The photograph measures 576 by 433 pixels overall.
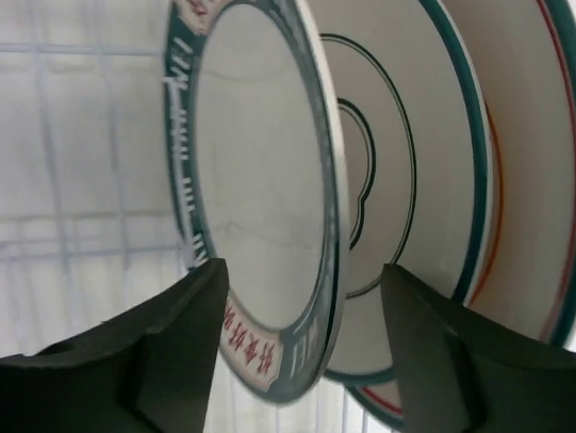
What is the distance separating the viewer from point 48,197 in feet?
0.831

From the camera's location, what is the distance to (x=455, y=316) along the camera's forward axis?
93 millimetres

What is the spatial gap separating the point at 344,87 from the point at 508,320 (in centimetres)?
9.5

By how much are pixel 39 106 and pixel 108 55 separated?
47 millimetres

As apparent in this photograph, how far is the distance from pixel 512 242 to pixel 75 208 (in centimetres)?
24.1

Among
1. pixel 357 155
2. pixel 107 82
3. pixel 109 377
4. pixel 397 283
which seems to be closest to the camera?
pixel 109 377

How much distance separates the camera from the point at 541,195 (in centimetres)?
9.9

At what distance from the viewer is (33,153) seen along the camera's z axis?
24.5 centimetres

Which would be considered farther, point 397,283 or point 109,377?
point 397,283

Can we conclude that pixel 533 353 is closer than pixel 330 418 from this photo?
Yes

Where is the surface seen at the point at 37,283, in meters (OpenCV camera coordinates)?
(-0.155, 0.041, 0.266)

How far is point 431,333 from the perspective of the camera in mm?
88

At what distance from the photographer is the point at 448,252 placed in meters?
0.122

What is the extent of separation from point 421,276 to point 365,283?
2.9 cm

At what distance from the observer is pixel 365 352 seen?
15.8 cm

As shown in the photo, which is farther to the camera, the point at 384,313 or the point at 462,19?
the point at 384,313

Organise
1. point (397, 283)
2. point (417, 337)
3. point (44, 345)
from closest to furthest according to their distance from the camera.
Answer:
point (417, 337), point (397, 283), point (44, 345)

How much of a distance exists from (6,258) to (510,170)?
0.906 ft

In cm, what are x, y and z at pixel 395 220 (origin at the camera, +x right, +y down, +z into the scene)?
(3.7, 0.1, 14.1)

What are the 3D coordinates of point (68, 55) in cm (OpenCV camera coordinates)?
(-12.1, -8.8, 23.4)

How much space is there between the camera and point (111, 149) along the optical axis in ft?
0.827

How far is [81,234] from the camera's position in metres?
0.263
